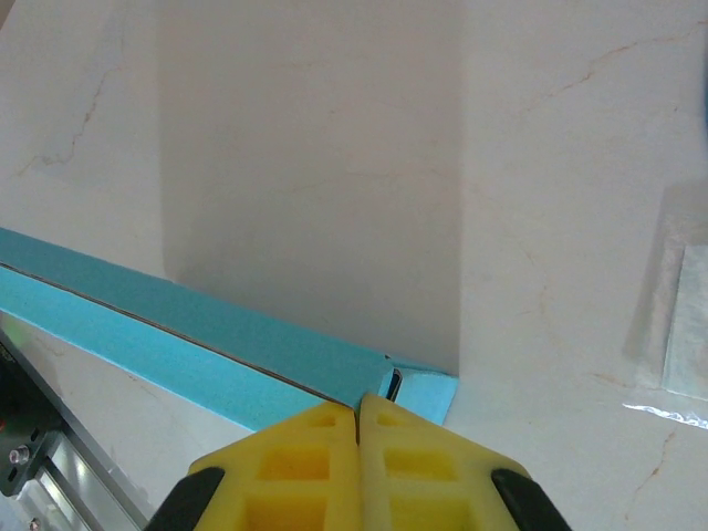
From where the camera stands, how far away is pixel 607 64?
0.22m

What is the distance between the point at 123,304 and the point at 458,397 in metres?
0.16

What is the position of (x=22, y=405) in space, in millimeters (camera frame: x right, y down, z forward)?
(-254, 108, 331)

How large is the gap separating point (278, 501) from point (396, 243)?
0.640ft

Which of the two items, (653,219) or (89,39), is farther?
(89,39)

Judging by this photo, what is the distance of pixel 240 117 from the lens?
1.005 feet

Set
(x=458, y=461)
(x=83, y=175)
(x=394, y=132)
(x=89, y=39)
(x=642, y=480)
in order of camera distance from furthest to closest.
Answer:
(x=89, y=39) → (x=83, y=175) → (x=394, y=132) → (x=642, y=480) → (x=458, y=461)

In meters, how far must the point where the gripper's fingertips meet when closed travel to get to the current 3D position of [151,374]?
0.06

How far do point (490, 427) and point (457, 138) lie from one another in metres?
0.15

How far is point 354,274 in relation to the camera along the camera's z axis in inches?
9.92

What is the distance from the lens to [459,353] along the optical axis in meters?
0.22

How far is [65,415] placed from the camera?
32.5 centimetres

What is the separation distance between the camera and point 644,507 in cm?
18.3

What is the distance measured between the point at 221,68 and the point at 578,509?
1.143ft

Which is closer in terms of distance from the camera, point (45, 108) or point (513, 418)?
point (513, 418)

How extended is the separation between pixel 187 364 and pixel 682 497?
20.4cm

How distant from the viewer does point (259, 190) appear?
0.29 metres

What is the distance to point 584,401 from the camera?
19.8cm

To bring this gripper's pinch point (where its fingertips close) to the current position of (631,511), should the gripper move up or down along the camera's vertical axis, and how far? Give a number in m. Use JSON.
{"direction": "down", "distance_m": 0.072}

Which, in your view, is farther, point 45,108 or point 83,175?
point 45,108

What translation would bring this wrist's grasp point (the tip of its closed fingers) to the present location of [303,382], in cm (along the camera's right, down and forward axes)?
(-1.2, -0.8, 0.2)

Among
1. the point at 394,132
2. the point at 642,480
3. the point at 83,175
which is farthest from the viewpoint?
the point at 83,175

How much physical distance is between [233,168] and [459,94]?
15.6 centimetres

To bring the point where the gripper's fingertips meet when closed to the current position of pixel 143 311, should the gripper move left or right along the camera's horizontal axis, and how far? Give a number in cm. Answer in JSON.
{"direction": "left", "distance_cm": 6.2}

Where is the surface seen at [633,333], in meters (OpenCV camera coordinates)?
(0.127, 0.031, 0.195)

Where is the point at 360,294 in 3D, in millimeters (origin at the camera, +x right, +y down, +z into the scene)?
(5, 17, 249)

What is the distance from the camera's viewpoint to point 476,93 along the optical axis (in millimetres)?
243
